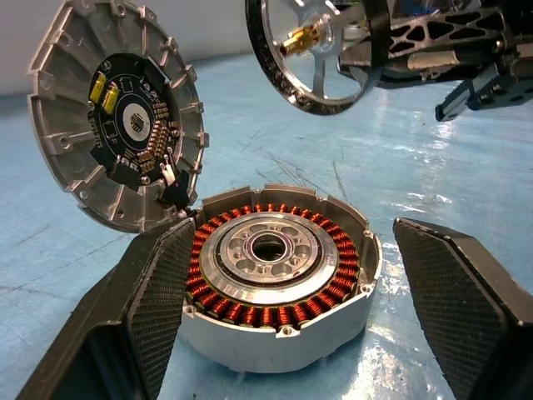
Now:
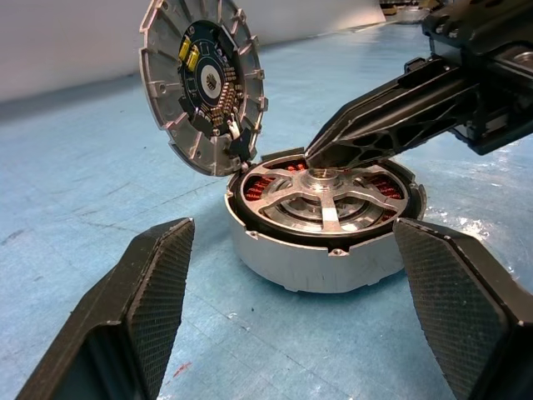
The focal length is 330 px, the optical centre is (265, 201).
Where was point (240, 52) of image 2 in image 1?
[172, 86]
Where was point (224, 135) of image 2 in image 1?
[156, 182]
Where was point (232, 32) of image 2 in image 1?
[162, 64]
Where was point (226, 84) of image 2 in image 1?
[157, 123]
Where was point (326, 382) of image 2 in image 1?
out of view
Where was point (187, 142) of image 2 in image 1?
[105, 201]
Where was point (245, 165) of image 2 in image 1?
[182, 213]
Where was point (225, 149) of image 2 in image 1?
[157, 199]
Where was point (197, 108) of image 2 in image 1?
[119, 156]
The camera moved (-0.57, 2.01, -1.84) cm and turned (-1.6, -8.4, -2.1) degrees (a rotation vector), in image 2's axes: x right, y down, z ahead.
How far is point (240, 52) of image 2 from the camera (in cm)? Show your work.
In image 1: (172, 86)
Lens distortion: small
Without the rotation = (172, 86) rotated by (1.6, 8.4, 2.1) degrees = (226, 77)
Parallax in y = 77 - 52 = 25 px
Pixels from centre = 77 - 201 = -124 px
Depth = (focal length * move down - pixels from centre * move ahead) / parallax = (330 * 2.01 - (-124) * (-1.84)) / 25 = (663.3 - 228.16) / 25 = 435.14 / 25 = 17.4 cm
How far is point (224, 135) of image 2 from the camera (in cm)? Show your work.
In image 1: (156, 182)
Lens distortion: small
Without the rotation = (156, 182) rotated by (1.6, 8.4, 2.1) degrees = (208, 171)
Parallax in y = 171 - 135 = 36 px
Pixels from centre = 171 - 201 = -30 px
Depth = (focal length * move down - pixels from centre * move ahead) / parallax = (330 * 2.01 - (-30) * (-1.84)) / 36 = (663.3 - 55.2) / 36 = 608.1 / 36 = 16.9 cm
